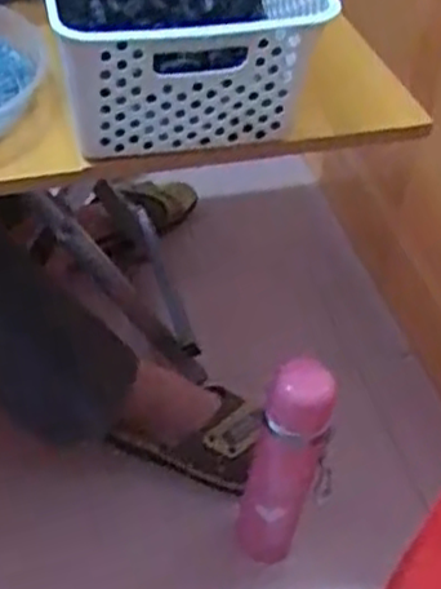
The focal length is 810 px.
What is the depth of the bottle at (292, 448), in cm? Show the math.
Edge pixels: (318, 360), (265, 564)
Actual span ≈ 21.9 cm
Span in the image = sqrt((318 - 265)^2 + (564 - 360)^2) = 211 px
Distance = focal length * actual span / span in the image = 810 * 21.9 / 211 = 84.1 cm
